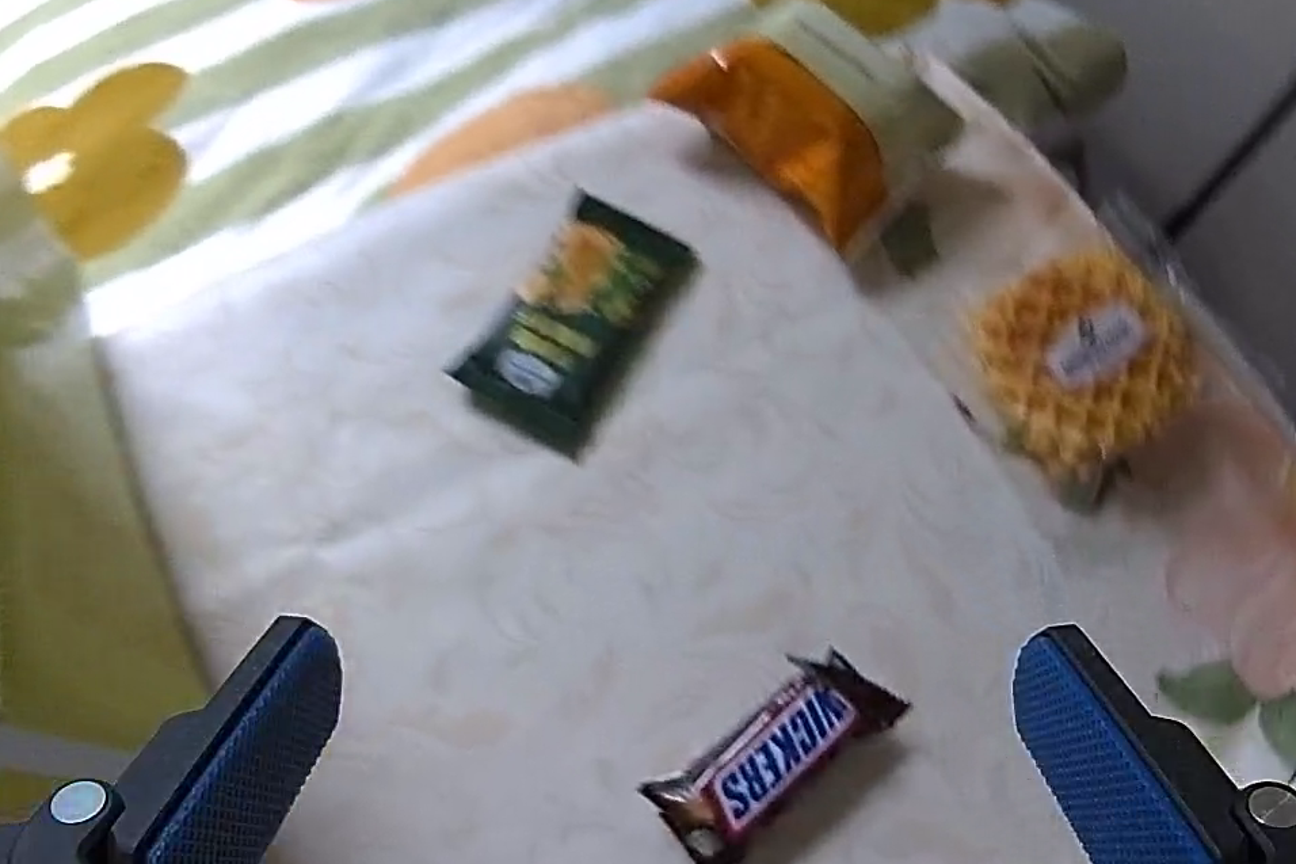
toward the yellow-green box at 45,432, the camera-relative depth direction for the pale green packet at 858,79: closer
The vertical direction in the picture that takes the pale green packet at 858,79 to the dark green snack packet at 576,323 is down.
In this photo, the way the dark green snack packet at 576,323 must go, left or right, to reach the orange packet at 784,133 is right.
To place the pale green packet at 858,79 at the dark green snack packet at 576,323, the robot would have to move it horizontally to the left in the image.
